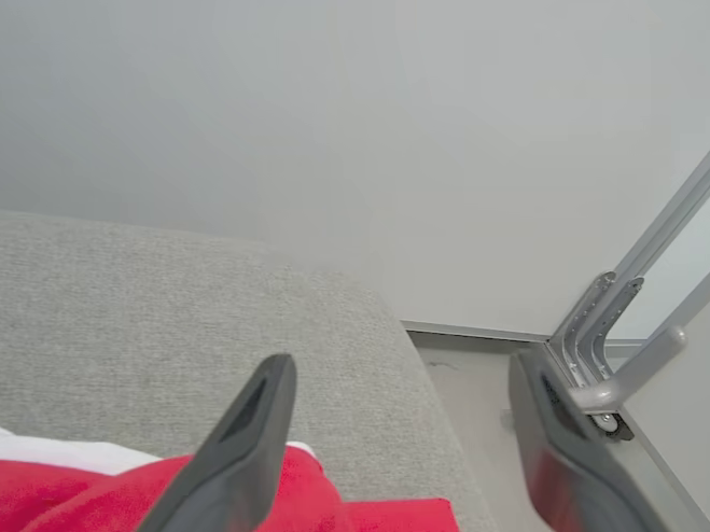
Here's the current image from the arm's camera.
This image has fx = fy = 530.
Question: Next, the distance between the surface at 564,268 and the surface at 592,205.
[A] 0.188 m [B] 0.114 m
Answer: [B]

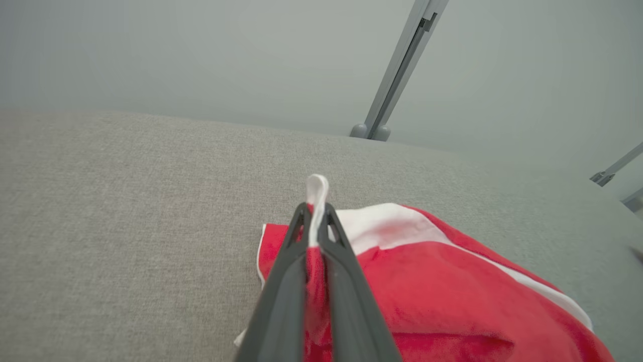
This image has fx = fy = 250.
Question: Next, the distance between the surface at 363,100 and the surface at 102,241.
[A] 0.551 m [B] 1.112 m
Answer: [A]

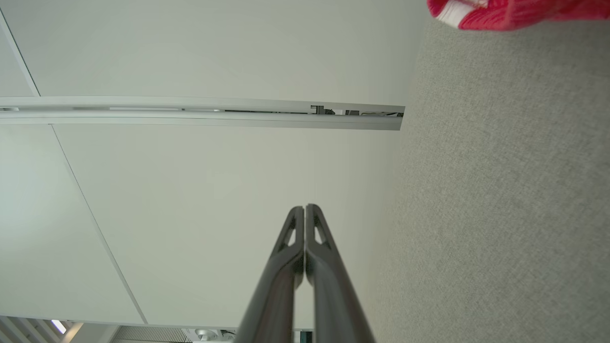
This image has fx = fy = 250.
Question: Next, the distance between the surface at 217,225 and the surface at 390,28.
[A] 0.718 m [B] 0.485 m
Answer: [A]

